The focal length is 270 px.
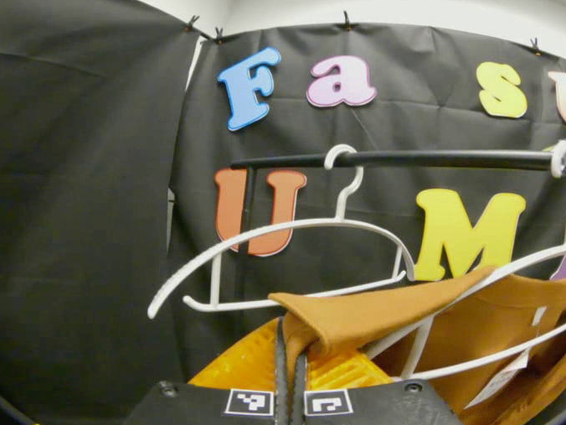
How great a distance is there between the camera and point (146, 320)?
76.4cm

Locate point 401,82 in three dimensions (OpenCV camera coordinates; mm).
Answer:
(362, -450, 674)

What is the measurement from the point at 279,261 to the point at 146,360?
26.09 inches

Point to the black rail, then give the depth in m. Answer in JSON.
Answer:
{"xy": [452, 160], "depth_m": 0.188}

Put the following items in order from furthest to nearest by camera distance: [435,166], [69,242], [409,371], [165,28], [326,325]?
1. [165,28]
2. [69,242]
3. [435,166]
4. [409,371]
5. [326,325]

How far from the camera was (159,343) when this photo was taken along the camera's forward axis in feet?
2.608

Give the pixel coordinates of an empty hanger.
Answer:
[294,255]

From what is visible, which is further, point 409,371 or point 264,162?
point 264,162

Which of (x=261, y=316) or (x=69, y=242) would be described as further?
(x=261, y=316)

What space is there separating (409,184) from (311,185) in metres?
0.270

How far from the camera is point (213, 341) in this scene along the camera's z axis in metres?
0.860

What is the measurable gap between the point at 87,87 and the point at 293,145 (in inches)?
26.74

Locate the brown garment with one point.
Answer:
(361,318)

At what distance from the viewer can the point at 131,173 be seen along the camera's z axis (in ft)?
2.398

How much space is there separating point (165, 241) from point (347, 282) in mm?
610

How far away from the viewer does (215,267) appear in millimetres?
217

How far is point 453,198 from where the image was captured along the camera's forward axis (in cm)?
58.6

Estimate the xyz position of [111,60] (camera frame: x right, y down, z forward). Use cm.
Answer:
(-54.9, -53.1, 58.2)

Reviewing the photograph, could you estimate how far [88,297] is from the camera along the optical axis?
2.002ft

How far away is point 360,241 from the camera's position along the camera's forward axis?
0.702 metres
